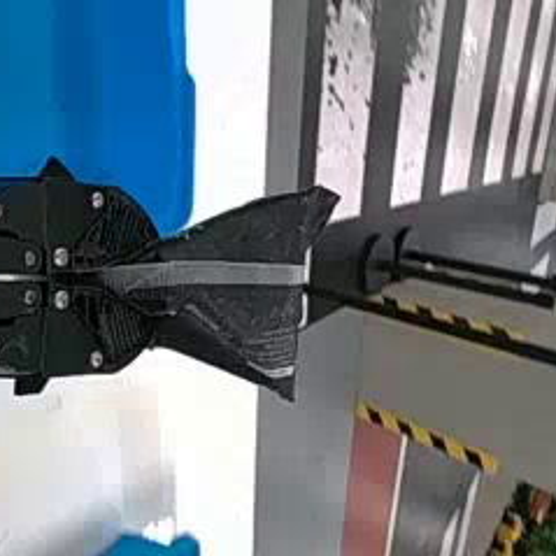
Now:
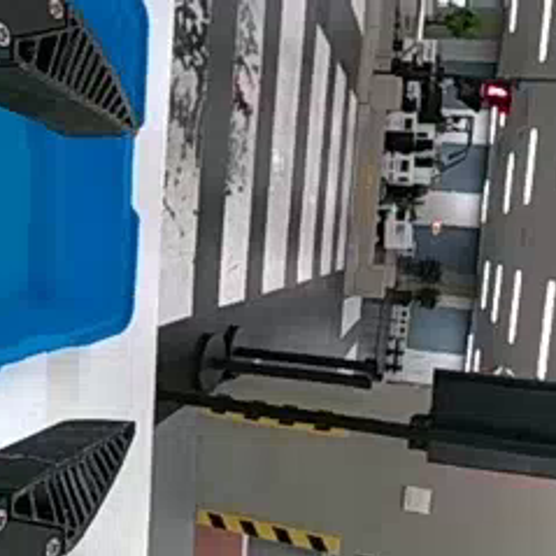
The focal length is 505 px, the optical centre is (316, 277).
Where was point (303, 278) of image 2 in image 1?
[491, 179]
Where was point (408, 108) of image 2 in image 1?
out of view
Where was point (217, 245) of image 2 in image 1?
[391, 140]
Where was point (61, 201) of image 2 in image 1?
[106, 64]
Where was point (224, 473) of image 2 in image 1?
[384, 374]
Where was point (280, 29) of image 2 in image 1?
out of view
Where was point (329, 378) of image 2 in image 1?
[508, 292]
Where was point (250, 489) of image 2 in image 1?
[408, 393]
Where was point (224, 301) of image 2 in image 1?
[397, 201]
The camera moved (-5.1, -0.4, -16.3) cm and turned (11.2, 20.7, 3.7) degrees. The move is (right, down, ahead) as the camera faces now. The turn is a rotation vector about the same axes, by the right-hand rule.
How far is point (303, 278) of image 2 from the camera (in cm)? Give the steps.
Match in image 1: (491, 179)
Lens distortion: small
With the camera's turn undone = (491, 179) rotated by (-11.2, -20.7, -3.7) degrees = (297, 278)
Shift in x = 297 - 303 = -6 px, too small to triangulate
Estimated depth ≈ 466.4 cm
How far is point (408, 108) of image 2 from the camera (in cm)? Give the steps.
Match in image 1: out of view, so can't triangulate
Estimated depth ≈ 918.1 cm
